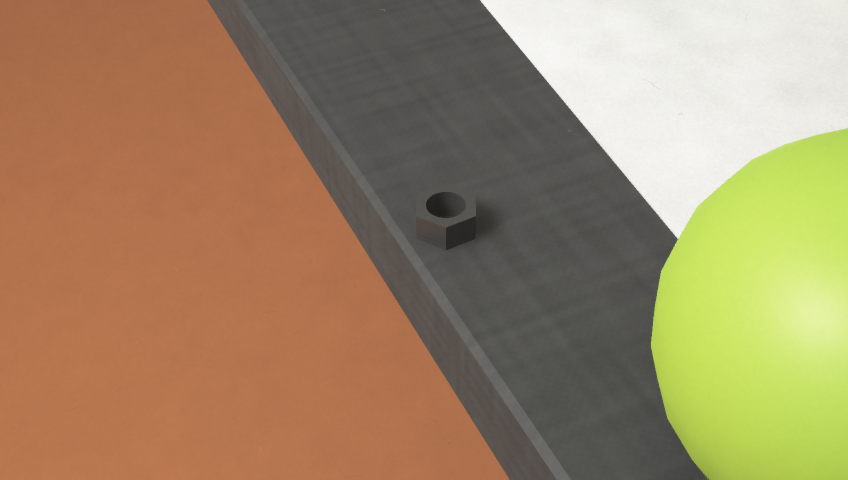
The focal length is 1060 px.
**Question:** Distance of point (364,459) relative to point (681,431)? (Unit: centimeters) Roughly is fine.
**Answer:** 111 cm.

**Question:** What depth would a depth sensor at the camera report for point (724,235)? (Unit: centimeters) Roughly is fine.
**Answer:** 19 cm.

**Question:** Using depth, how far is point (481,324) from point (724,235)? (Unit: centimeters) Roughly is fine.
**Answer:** 9 cm.

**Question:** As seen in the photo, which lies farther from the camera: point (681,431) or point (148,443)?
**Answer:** Point (148,443).

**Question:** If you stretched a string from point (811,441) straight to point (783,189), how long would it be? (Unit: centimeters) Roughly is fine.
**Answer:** 4 cm.

